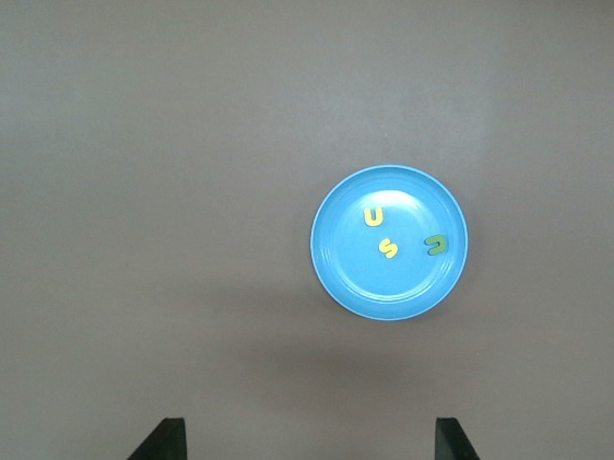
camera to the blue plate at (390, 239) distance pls The blue plate at (390, 239) sits about 55.3 cm away.
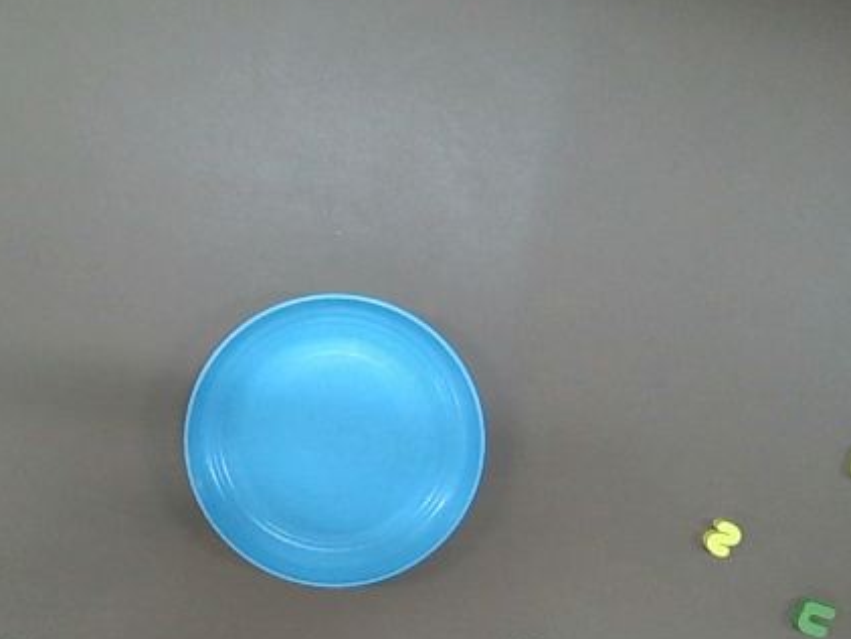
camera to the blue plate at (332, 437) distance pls The blue plate at (332, 437) sits about 53.5 cm away.
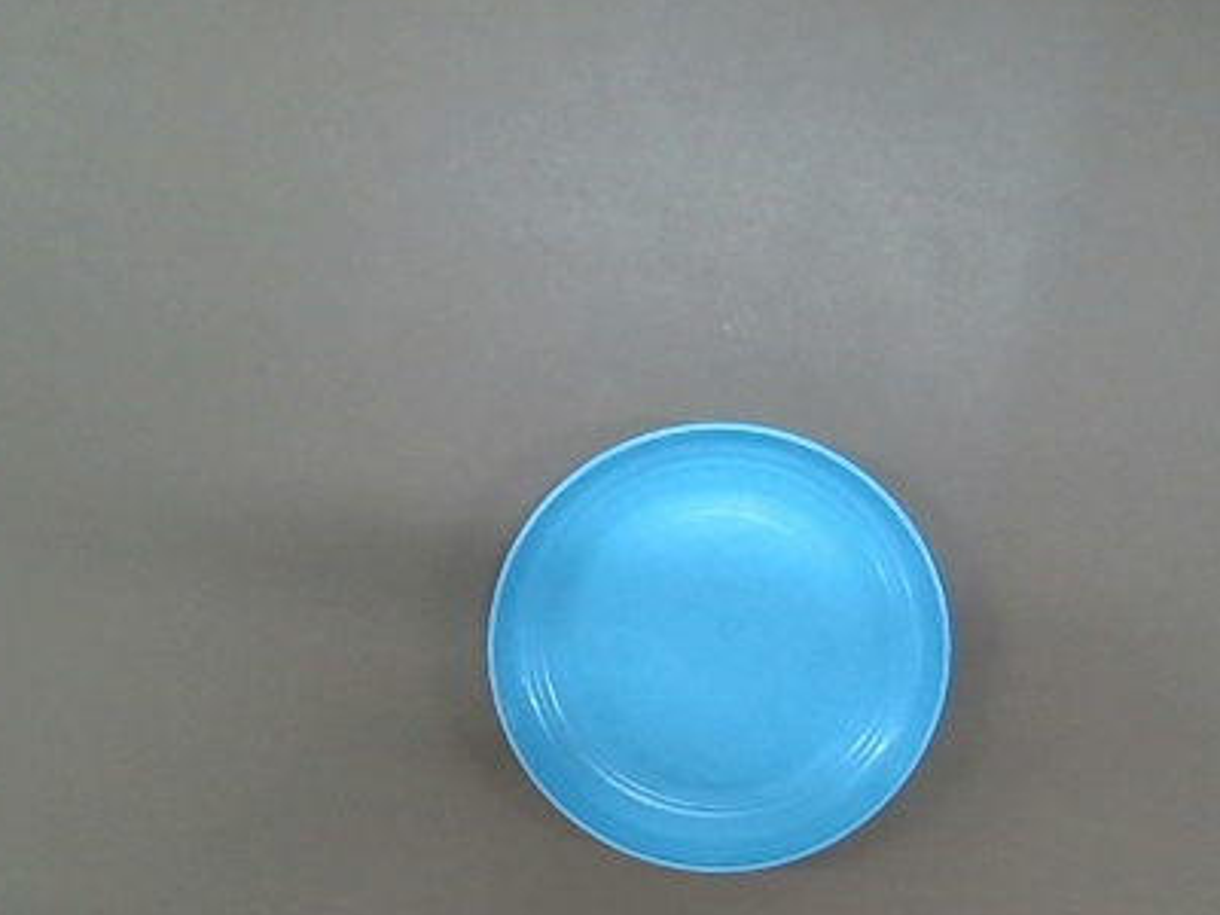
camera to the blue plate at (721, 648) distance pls The blue plate at (721, 648) sits about 52.6 cm away.
